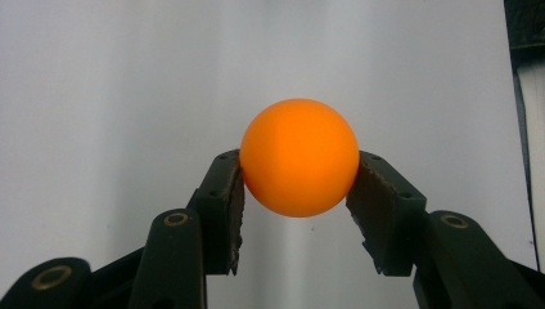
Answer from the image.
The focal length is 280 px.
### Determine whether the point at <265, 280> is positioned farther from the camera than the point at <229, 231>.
yes

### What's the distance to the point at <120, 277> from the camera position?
Its depth is about 0.064 metres.

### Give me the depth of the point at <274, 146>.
It's 0.075 metres away.

